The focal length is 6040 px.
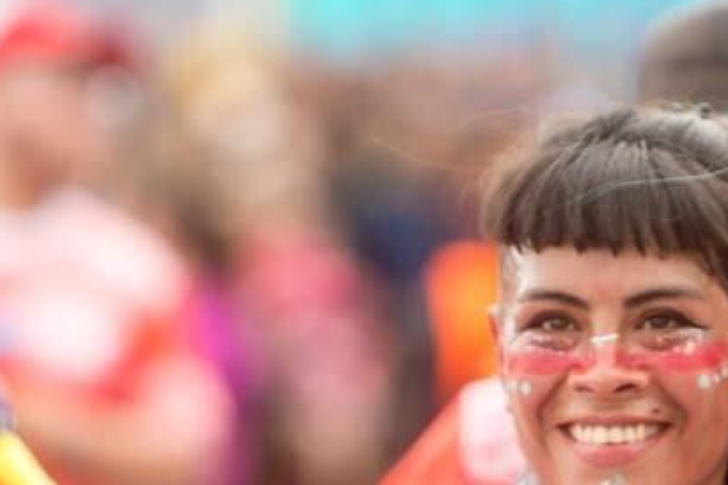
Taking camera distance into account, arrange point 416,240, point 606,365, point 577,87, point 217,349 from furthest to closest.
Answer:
point 577,87 > point 416,240 > point 217,349 > point 606,365

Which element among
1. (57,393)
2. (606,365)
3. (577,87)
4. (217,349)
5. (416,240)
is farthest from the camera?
(577,87)

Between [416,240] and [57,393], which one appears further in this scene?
[416,240]

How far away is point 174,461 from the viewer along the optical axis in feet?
41.5

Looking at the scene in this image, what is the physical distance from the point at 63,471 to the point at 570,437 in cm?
683

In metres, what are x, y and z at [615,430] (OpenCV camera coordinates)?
(0.23, 0.17, 5.53)

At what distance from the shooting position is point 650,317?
18.2ft

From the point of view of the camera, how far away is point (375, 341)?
20048 mm

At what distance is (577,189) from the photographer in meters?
5.54

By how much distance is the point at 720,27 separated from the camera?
7.50 meters

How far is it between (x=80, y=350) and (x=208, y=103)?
8.87 m

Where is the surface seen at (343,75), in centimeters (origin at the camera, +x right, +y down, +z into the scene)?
(-10, -80, 2882)

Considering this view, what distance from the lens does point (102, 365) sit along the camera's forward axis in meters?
12.9

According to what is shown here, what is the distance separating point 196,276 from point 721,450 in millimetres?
13076

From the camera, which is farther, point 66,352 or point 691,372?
point 66,352

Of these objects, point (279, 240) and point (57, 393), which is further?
point (279, 240)

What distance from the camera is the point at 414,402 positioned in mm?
19172

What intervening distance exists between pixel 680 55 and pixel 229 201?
38.6 ft

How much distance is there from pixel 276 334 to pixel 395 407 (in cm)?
50

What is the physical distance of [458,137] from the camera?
20638 mm

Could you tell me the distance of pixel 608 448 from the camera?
5.52 meters

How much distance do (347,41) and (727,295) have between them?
49635 mm

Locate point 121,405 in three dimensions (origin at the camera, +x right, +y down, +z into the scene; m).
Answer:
(-0.52, 0.35, 12.89)
